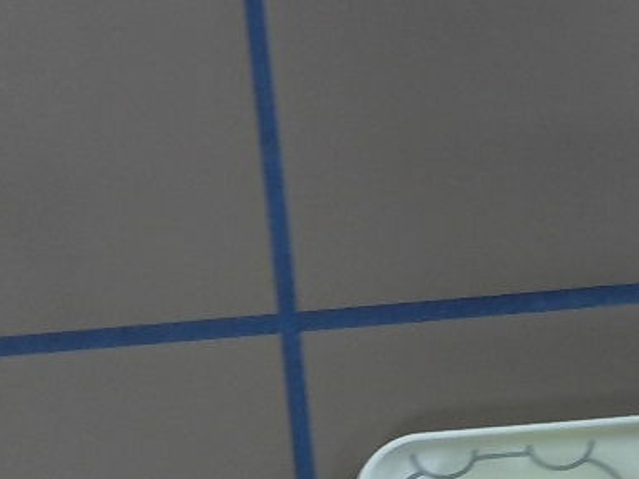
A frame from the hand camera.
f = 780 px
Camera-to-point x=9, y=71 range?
0.411 metres.
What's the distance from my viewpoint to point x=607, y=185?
0.368 metres.
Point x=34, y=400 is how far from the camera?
0.394 metres.
